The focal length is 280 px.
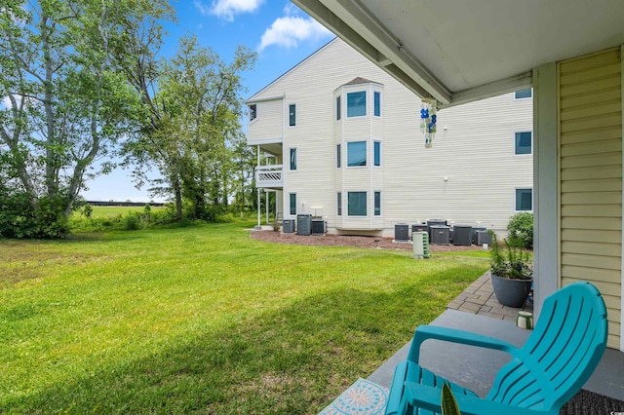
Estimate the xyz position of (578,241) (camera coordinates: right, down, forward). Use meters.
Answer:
(2.56, 0.32, 2.70)

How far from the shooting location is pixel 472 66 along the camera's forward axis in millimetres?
2879

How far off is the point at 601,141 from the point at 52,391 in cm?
511

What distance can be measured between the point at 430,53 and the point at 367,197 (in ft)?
33.8

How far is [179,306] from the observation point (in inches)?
161

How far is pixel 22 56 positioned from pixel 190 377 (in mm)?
15297

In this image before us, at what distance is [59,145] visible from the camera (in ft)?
36.3

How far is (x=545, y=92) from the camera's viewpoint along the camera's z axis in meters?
2.82

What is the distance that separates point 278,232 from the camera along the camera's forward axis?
15117 millimetres

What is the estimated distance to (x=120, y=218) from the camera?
54.3 ft

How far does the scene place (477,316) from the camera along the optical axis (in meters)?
3.40

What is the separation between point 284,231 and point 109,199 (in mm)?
12767

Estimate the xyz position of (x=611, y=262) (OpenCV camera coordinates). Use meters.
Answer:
(2.71, 0.50, 2.54)

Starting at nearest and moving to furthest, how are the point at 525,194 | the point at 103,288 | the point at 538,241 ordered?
the point at 538,241, the point at 103,288, the point at 525,194

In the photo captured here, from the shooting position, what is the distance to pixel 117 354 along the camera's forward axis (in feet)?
9.05

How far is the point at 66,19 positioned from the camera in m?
11.8

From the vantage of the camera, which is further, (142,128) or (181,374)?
(142,128)

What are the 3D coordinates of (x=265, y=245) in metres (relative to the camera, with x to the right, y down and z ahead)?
(-1.66, 1.38, 10.05)

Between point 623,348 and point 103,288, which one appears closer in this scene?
point 623,348

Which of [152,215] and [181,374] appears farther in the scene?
[152,215]

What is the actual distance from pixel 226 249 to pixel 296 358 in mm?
7136

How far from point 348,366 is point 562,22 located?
3.20 metres

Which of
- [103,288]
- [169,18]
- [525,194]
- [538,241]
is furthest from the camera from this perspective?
[169,18]
